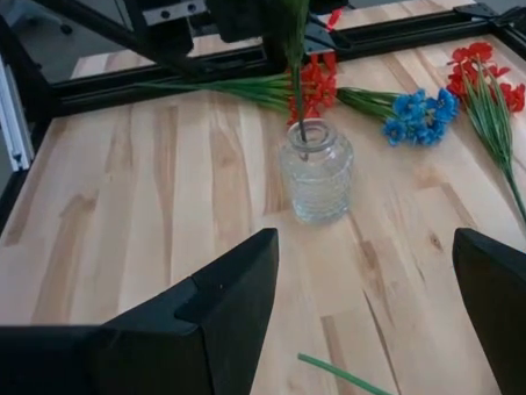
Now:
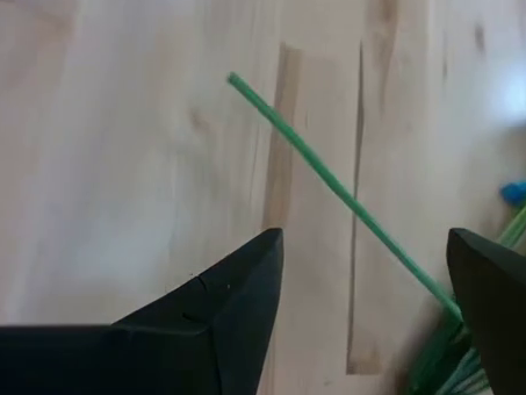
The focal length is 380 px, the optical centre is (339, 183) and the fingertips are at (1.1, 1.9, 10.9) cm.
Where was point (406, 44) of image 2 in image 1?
[390, 274]
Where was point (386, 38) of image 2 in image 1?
[376, 278]
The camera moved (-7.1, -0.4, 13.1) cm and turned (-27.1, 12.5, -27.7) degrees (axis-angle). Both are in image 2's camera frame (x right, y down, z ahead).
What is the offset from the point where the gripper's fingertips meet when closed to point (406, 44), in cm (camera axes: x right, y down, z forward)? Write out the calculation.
Match in image 1: (390, 274)
Lens distortion: small
With the camera's turn undone = (390, 274) rotated by (27.1, -12.5, 27.7) degrees = (304, 90)
Disparity in x = 304 - 406 = -102 px
Pixels from centre = 304 - 339 = -35 px
Depth = (focal length × move right - pixels from centre × move ahead) / disparity = (380 × (-7.1) - (-35) × 13.1) / (-102) = (-2698 - (-458.5)) / (-102) = -2239.5 / (-102) = 22.0 cm
Right of the camera = (x - centre x) × depth / focal length = (406 - 339) × 22.0 / 380 = 3.9 cm
Down from the camera = (y - centre y) × depth / focal length = (44 - 183) × 22.0 / 380 = -8.0 cm
From the fingertips = (right, down, depth) - fingertips = (3.9, -8.0, 22.0) - (1.1, 1.9, 10.9) = (2.8, -9.9, 11.1) cm
Between the fingers? no
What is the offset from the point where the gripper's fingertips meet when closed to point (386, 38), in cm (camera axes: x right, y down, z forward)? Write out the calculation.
Match in image 1: (376, 278)
Lens distortion: small
With the camera's turn undone = (376, 278) rotated by (27.1, -12.5, 27.7) degrees = (290, 87)
Disparity in x = 290 - 386 = -96 px
Pixels from centre = 290 - 339 = -49 px
Depth = (focal length × move right - pixels from centre × move ahead) / disparity = (380 × (-7.1) - (-49) × 13.1) / (-96) = (-2698 - (-641.9)) / (-96) = -2056.1 / (-96) = 21.4 cm
Right of the camera = (x - centre x) × depth / focal length = (386 - 339) × 21.4 / 380 = 2.6 cm
Down from the camera = (y - centre y) × depth / focal length = (38 - 183) × 21.4 / 380 = -8.2 cm
From the fingertips = (right, down, depth) - fingertips = (2.6, -8.2, 21.4) - (1.1, 1.9, 10.9) = (1.5, -10.1, 10.5) cm
Between the fingers? no
